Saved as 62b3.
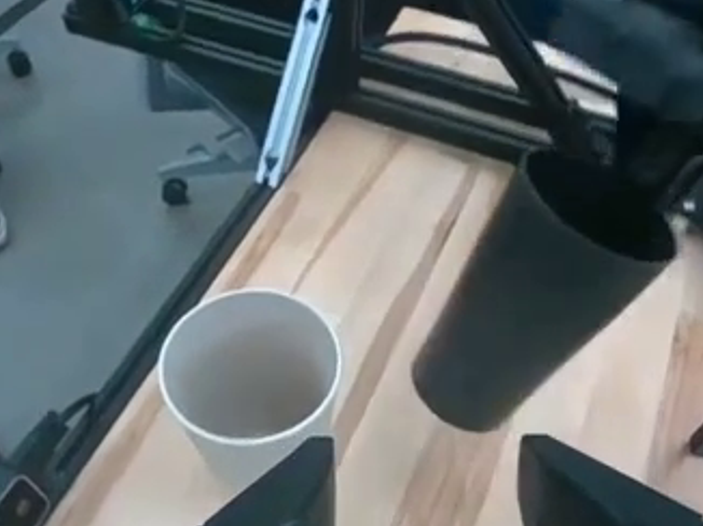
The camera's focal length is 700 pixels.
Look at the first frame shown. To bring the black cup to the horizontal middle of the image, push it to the left.
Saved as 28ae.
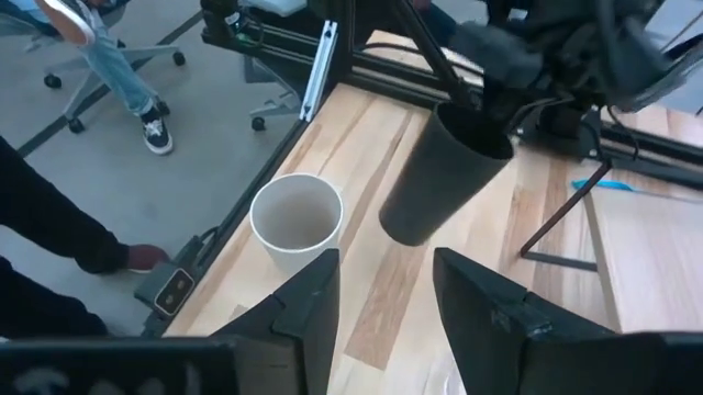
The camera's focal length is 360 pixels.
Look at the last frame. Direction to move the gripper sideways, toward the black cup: right.
